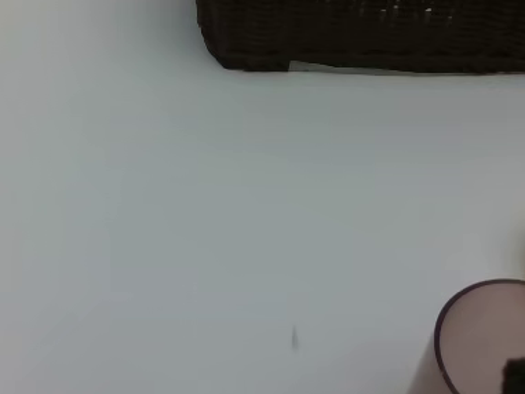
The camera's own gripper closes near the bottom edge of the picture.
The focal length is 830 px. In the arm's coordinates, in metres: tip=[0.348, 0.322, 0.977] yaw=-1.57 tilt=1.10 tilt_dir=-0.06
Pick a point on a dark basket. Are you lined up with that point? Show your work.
Dark basket: pixel (389, 8)
Going straight down, the gripper lands: below the picture
Gap right in the picture ~ 0.130 m
Gap up in the picture ~ 0.342 m
Picture right, in the arm's axes = (cos(yaw), sin(yaw)) = (cos(-1.57), sin(-1.57)) = (0.001, -1.000)
Picture up, in the arm's axes = (-sin(yaw), cos(yaw)) = (1.000, 0.001)
Move = gap right * picture right + gap up * picture up = 0.130 * (0.001, -1.000) + 0.342 * (1.000, 0.001) = (0.342, -0.130) m
Target = tip + move = (0.348, 0.322) + (0.342, -0.130) = (0.690, 0.192) m
Distance to move = sqrt(0.342**2 + (-0.130)**2) = 0.366 m
Lined up (within 0.02 m)? 0.366 >= 0.02, so no
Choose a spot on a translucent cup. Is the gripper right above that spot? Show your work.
Translucent cup: pixel (493, 323)
Going straight down, the gripper lands: below the picture
Gap right in the picture ~ 0.134 m
Gap up in the picture ~ 0.118 m
Picture right, in the arm's axes = (cos(yaw), sin(yaw)) = (cos(-1.57), sin(-1.57)) = (0.001, -1.000)
Picture up, in the arm's axes = (-sin(yaw), cos(yaw)) = (1.000, 0.001)
Move = gap right * picture right + gap up * picture up = 0.134 * (0.001, -1.000) + 0.118 * (1.000, 0.001) = (0.118, -0.134) m
Target = tip + move = (0.348, 0.322) + (0.118, -0.134) = (0.466, 0.188) m
Distance to move = sqrt(0.118**2 + (-0.134)**2) = 0.179 m
Lined up (within 0.02 m)? 0.179 >= 0.02, so no
